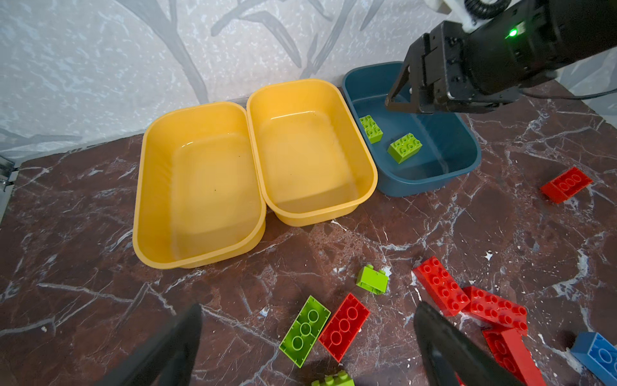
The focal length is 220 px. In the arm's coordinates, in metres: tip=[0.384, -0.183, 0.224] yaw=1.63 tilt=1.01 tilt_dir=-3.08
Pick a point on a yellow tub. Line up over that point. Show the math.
Yellow tub: at (200, 205)
Where the gripper would land: (306, 326)
Error right in the image ≈ -0.169 m
Error up in the image ≈ 0.160 m
Image right, in the arm's axes = (cos(yaw), sin(yaw)) = (cos(1.63), sin(1.63)) = (-0.059, 0.998)
Image up, in the arm's axes = (-sin(yaw), cos(yaw)) = (-0.998, -0.059)
Move = error right × image right + error up × image up = -0.169 × (-0.059, 0.998) + 0.160 × (-0.998, -0.059) = (-0.150, -0.178) m
Target = tip + move = (0.384, -0.183) + (-0.150, -0.178) = (0.234, -0.361) m
Length of the move = √((-0.150)² + (-0.178)²) = 0.233 m
Lined up already (within 0.02 m)? 0.233 ≥ 0.02, so no
